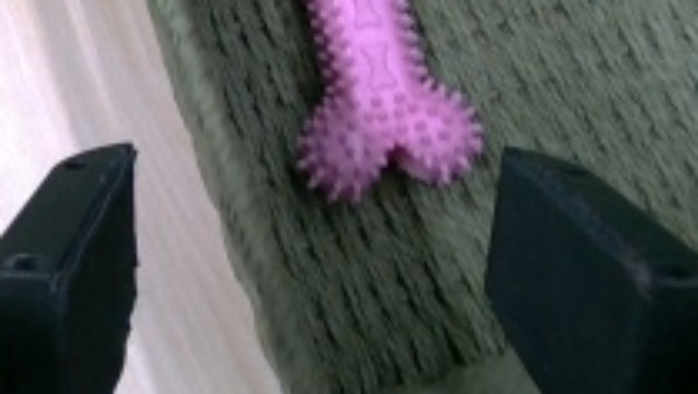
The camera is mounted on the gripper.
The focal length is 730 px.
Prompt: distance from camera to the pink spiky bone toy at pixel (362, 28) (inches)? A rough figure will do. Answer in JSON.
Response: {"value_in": 9}

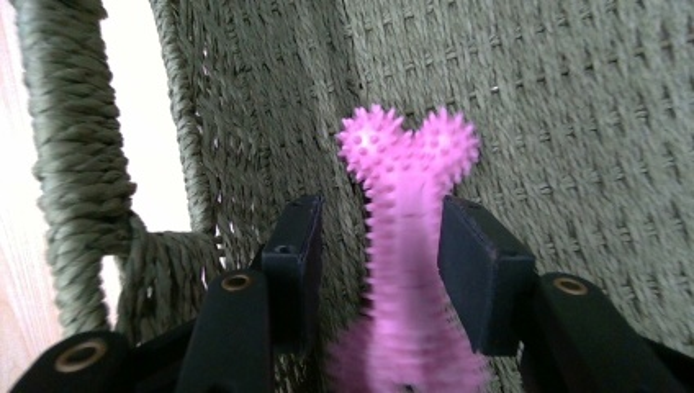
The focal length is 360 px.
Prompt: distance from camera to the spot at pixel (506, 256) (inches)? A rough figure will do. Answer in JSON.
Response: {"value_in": 3}

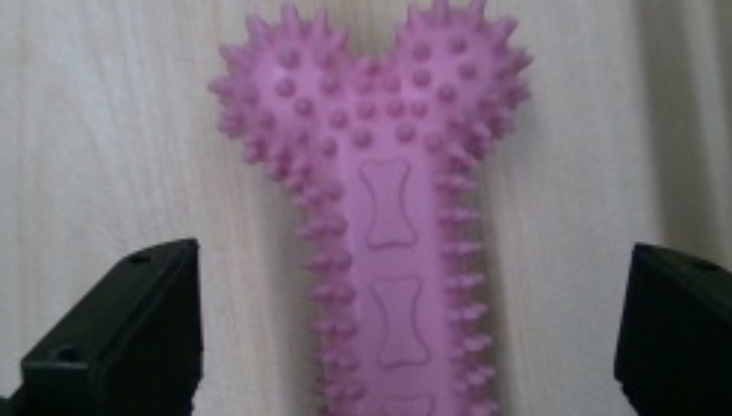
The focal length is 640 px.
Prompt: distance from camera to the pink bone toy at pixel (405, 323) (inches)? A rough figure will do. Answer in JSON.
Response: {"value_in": 4}

